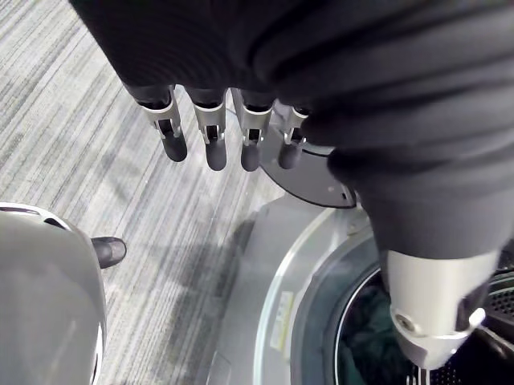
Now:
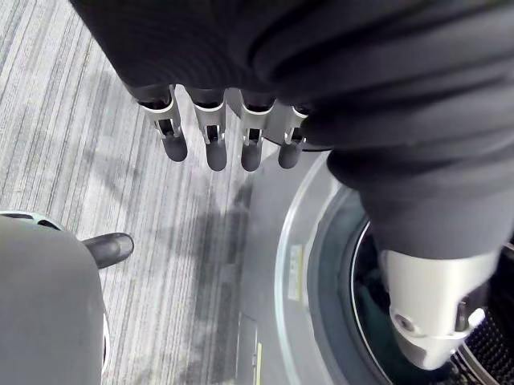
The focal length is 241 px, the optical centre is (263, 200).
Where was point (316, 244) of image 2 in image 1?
[307, 295]
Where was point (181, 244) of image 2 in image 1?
[173, 266]
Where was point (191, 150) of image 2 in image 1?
[203, 176]
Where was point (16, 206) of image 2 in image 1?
[22, 194]
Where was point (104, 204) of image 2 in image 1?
[108, 211]
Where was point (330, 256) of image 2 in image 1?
[320, 310]
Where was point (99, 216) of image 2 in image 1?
[100, 221]
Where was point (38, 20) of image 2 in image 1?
hidden
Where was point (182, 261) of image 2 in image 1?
[169, 284]
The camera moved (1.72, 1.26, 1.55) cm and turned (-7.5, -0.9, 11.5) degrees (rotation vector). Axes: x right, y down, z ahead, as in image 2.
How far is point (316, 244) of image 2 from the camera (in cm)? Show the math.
Same point in image 1: (307, 295)
Lens distortion: small
Without the rotation = (307, 295) rotated by (7.5, 0.9, -11.5) degrees = (323, 250)
Disparity in x = 323 - 316 = 7 px, too small to triangulate
Depth ≈ 39.1 cm
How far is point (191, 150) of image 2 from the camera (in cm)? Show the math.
Same point in image 1: (203, 176)
Lens distortion: small
Without the rotation = (203, 176) rotated by (7.5, 0.9, -11.5) degrees = (199, 156)
Disparity in x = 199 - 191 = 8 px, too small to triangulate
Depth ≈ 63.7 cm
